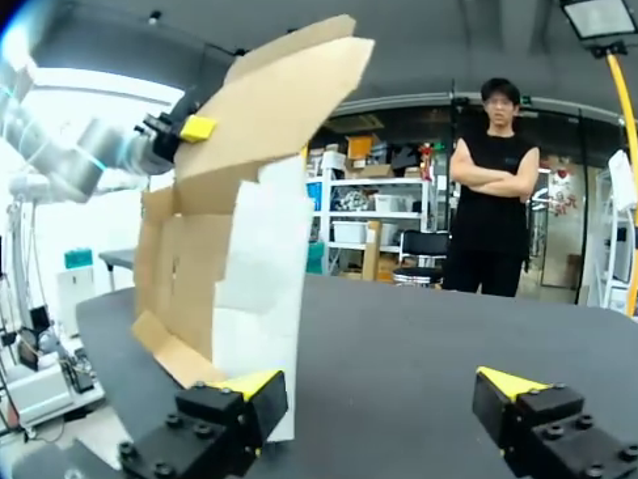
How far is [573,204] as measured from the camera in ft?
7.196

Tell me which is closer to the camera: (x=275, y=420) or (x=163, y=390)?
(x=275, y=420)

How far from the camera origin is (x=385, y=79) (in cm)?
289.6

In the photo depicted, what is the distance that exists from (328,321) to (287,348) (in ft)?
1.023

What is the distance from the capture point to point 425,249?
1774 mm

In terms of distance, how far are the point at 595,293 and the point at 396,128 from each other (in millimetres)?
3344

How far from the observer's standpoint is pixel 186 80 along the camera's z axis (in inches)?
112.83

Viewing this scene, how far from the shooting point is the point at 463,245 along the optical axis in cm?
118.7

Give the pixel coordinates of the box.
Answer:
(222, 271)

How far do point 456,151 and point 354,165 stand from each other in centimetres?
193.6

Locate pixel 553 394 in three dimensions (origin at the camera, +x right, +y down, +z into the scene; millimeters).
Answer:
(67, 45, 48)

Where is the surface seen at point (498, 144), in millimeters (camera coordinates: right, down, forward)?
(844, -498, 1080)

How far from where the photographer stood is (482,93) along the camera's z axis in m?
1.079

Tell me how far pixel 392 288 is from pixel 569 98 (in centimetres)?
352.0

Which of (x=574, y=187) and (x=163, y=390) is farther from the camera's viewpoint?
(x=574, y=187)

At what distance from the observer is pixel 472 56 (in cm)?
215.0

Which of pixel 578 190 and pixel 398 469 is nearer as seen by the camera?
pixel 398 469

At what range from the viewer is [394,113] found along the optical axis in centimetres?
341.9
